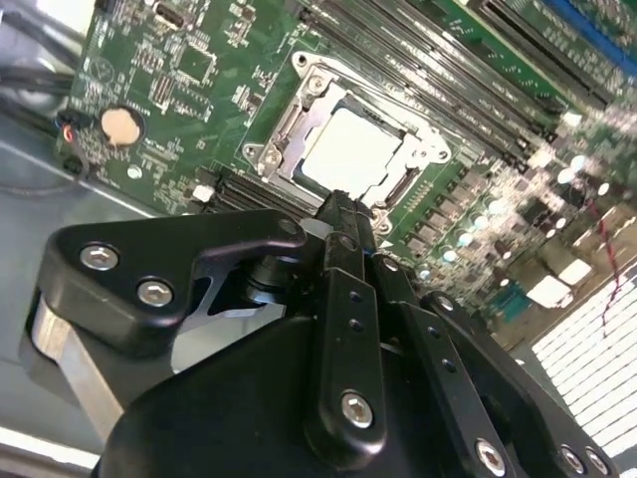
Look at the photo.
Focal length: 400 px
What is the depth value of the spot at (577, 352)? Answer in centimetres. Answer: about 22.4 cm
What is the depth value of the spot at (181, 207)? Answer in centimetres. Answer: about 24.2 cm
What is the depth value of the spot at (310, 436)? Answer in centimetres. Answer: about 6.1 cm
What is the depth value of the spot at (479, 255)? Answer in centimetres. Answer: about 26.0 cm
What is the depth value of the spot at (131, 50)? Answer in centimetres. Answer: about 19.7 cm
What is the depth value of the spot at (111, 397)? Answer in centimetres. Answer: about 6.1 cm
